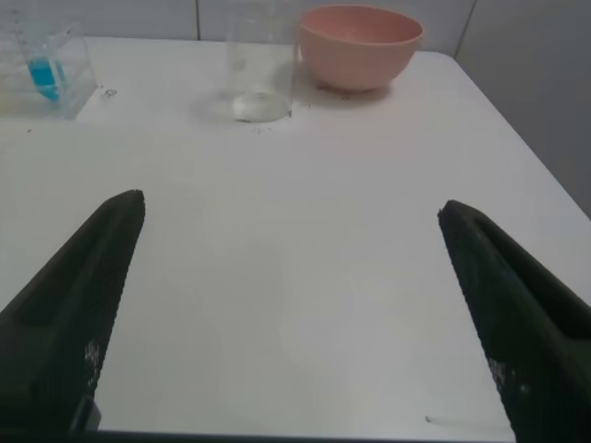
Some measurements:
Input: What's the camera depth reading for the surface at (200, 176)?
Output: 354 millimetres.
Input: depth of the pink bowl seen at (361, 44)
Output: 425 millimetres.
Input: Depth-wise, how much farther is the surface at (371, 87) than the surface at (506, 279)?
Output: 391 millimetres.
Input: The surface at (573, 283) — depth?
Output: 303 millimetres.
